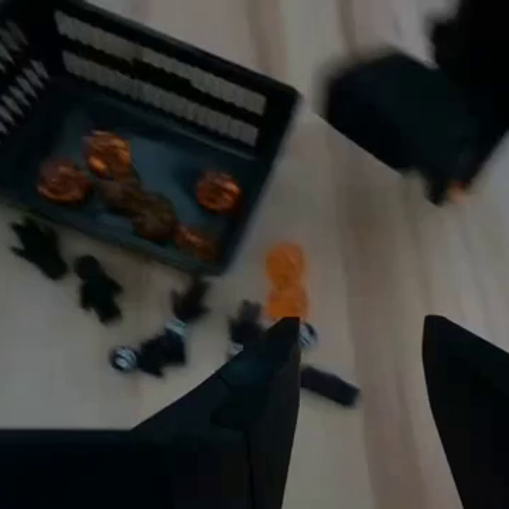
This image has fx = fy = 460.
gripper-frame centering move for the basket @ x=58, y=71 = 15.9 cm left and 6.4 cm up
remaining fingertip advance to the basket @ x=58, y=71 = 18.6 cm
